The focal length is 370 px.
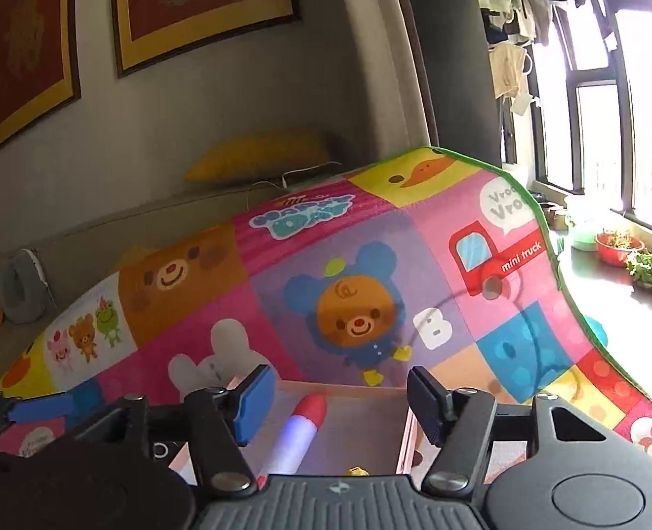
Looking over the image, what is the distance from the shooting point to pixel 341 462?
32.7 centimetres

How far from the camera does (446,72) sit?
2.457 feet

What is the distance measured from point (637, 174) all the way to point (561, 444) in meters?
2.726

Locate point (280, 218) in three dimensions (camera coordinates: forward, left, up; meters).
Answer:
(0.487, 0.061, 0.063)

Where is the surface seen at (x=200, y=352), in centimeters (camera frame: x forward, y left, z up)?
(42.9, 15.6, -10.6)

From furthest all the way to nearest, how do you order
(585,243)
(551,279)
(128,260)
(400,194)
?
(585,243)
(128,260)
(400,194)
(551,279)

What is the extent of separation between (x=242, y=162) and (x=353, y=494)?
992mm

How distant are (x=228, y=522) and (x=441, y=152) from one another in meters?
0.570

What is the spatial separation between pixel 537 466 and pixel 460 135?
0.883 meters

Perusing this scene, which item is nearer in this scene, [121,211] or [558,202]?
[121,211]

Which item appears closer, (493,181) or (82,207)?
(493,181)

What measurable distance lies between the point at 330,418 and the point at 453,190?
30.3cm

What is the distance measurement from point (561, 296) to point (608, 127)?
8.304 feet

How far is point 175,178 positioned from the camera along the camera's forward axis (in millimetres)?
1218

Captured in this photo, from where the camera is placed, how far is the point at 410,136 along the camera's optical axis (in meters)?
0.580

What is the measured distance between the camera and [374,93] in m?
0.562

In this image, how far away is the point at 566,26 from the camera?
1.895m

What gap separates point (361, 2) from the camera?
0.500 meters

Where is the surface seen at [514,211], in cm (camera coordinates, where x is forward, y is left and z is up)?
(39.4, -22.3, 6.6)

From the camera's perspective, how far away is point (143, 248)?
3.273 ft

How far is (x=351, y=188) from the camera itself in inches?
21.74

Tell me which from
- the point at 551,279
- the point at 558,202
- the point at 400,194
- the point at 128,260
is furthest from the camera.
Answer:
the point at 558,202

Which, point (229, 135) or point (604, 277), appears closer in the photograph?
point (229, 135)
